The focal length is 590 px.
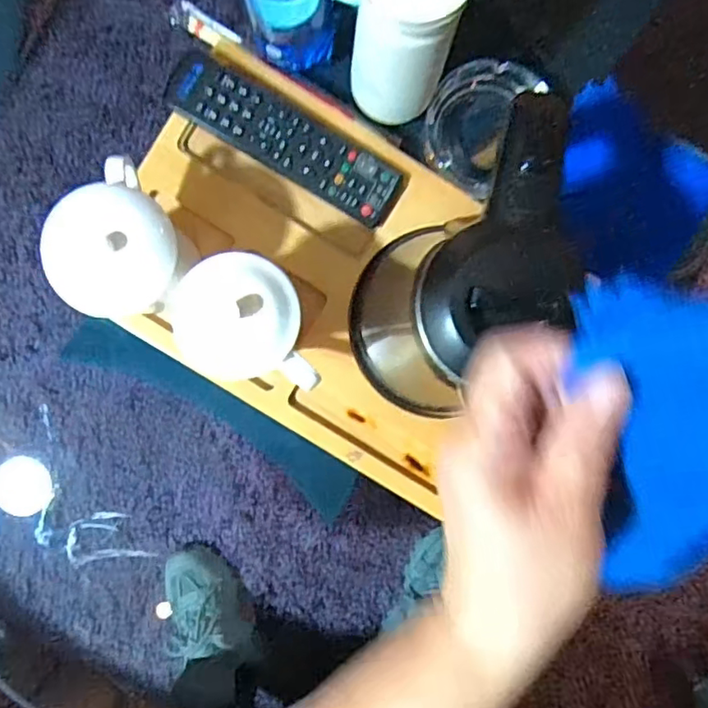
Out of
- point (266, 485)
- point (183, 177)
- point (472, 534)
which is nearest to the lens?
point (472, 534)

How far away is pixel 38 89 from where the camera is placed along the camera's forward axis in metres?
0.925

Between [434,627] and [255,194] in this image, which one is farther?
[255,194]

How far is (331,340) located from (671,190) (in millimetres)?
315

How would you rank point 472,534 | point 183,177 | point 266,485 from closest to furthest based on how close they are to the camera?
1. point 472,534
2. point 183,177
3. point 266,485

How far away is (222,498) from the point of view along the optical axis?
933 millimetres

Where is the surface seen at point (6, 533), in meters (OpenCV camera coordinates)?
(-0.547, 0.283, 0.935)

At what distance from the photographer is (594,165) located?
502 mm

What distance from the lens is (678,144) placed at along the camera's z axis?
19.76 inches

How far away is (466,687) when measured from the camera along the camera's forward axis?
0.637 feet

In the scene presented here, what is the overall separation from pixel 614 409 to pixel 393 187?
0.325m

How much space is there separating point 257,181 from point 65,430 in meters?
0.628

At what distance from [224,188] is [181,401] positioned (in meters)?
0.521

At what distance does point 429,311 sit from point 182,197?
0.910 feet

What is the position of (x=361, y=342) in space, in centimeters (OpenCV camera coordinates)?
(0.6, -0.9, 48.3)

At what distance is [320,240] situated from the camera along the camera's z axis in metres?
0.485

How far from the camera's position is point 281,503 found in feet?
3.059

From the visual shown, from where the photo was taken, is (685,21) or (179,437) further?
(179,437)

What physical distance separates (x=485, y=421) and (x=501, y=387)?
0.013m

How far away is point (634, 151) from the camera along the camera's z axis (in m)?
0.506

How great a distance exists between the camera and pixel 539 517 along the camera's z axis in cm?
18.5

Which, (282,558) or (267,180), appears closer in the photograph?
(267,180)

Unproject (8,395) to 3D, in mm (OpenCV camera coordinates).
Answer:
(-541, 65, 929)
